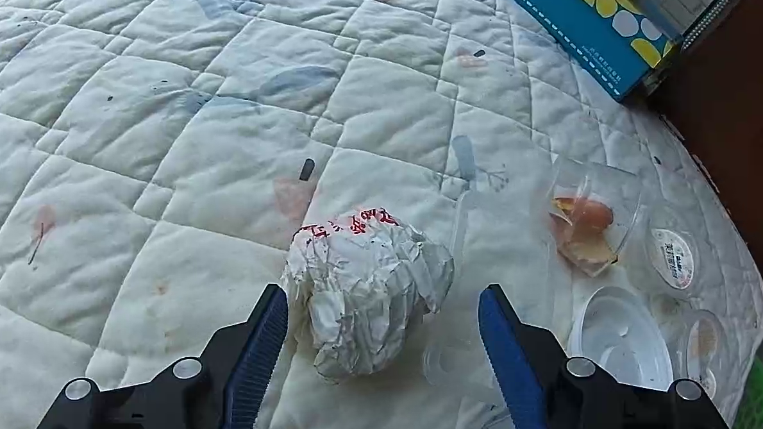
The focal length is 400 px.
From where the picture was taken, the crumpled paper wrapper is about 11.8cm away.
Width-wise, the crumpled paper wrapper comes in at 5.2cm.
